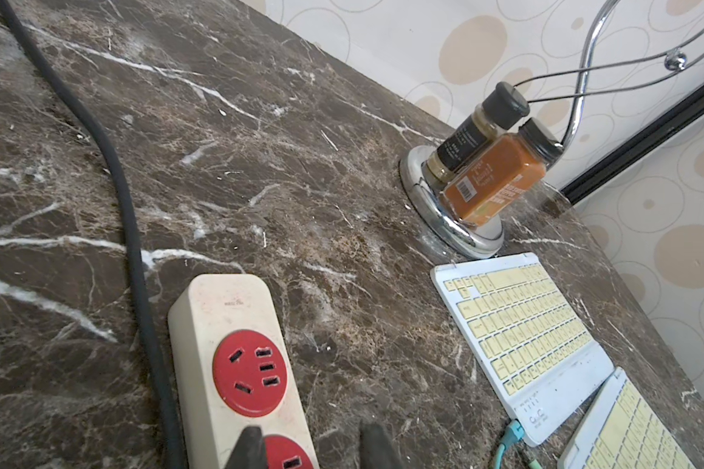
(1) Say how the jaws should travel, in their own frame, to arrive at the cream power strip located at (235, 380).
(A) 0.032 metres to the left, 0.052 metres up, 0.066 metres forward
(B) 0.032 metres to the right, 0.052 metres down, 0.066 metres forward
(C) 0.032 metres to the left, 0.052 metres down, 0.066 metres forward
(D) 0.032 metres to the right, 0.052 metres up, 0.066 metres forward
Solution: (C) 0.032 metres to the left, 0.052 metres down, 0.066 metres forward
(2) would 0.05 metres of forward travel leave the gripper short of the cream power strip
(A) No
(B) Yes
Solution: (B) Yes
